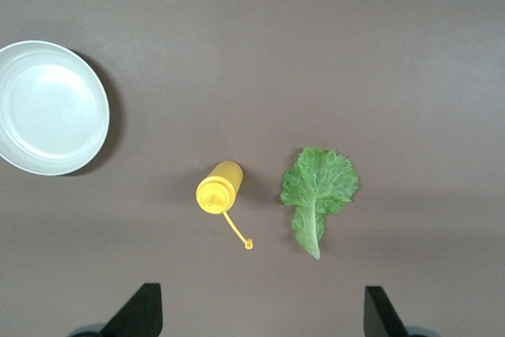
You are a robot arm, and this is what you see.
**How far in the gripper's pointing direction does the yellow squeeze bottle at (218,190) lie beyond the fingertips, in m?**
0.250 meters

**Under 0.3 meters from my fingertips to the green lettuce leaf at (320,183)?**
No

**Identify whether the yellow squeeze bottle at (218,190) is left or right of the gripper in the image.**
Left

